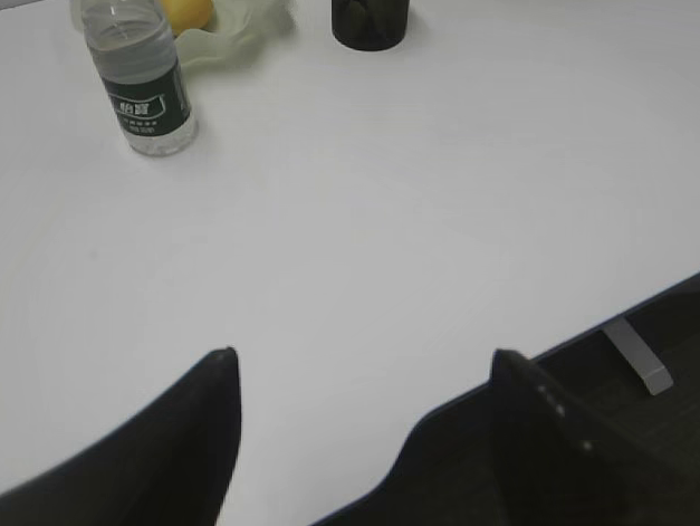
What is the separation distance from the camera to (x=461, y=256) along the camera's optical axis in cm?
40.9

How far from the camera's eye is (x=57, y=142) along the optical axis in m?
0.464

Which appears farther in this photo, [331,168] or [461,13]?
[461,13]

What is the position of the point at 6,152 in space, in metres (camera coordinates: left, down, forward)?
(0.285, -0.092, 0.457)

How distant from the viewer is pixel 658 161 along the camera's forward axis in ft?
1.534

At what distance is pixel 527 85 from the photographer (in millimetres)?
520

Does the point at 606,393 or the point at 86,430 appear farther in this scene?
the point at 606,393

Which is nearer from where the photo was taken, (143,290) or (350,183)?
(143,290)

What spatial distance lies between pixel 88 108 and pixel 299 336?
29.7 cm

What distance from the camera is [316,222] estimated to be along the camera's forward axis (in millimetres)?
423

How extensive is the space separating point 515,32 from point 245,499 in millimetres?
504

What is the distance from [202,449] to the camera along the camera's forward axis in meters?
0.097

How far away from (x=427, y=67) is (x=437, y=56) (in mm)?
22

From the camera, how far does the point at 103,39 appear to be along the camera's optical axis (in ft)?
1.225

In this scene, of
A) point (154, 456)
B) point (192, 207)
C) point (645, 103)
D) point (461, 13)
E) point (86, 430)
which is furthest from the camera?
point (461, 13)

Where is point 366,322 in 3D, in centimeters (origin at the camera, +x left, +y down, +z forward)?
(-1.1, 4.0, 37.7)

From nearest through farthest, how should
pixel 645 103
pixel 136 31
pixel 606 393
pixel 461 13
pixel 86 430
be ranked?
1. pixel 86 430
2. pixel 136 31
3. pixel 645 103
4. pixel 461 13
5. pixel 606 393

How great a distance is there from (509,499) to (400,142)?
1.299ft

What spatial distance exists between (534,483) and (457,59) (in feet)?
1.673

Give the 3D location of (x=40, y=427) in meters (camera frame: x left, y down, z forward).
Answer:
(0.184, 0.097, 0.333)

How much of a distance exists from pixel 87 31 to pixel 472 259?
314 millimetres

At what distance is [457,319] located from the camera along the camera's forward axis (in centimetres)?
38.0

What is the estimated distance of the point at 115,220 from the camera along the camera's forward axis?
0.419 metres
